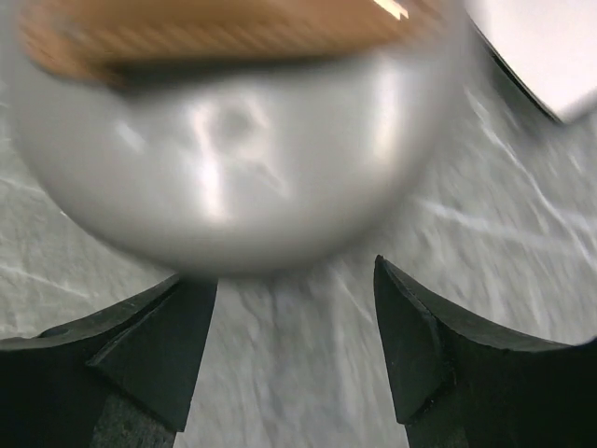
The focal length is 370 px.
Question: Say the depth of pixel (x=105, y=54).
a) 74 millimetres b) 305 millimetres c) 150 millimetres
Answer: a)

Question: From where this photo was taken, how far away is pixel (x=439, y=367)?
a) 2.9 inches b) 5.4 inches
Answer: a)

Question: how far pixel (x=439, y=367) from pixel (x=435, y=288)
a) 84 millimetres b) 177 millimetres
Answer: b)

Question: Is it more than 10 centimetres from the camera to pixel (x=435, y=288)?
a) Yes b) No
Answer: a)

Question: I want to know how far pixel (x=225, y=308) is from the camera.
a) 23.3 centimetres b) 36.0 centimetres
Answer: a)

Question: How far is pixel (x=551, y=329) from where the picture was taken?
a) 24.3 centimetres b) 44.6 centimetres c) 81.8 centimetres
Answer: a)

